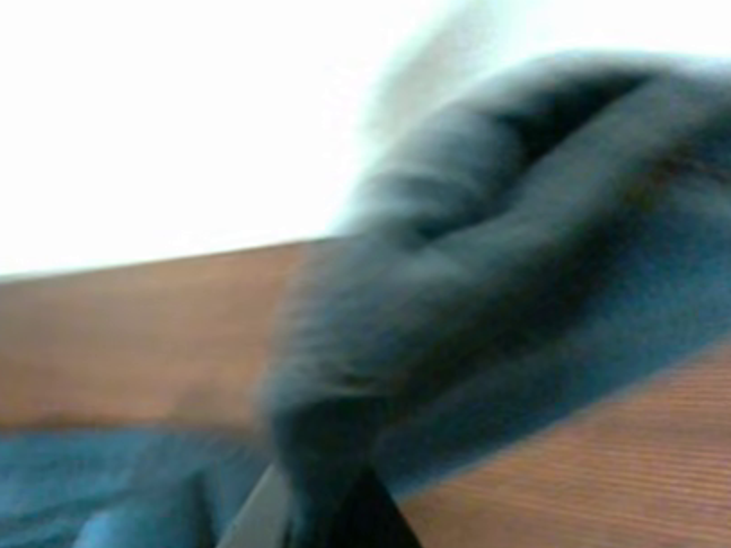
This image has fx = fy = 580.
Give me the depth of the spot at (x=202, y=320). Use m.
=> 0.421 m
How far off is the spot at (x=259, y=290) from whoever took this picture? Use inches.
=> 15.6 in
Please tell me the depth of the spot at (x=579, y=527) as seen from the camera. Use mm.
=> 251 mm
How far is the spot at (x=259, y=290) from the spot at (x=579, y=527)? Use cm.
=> 23.8 cm
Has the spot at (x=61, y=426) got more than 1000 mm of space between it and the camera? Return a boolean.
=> false
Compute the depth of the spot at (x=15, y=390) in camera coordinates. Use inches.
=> 21.2 in
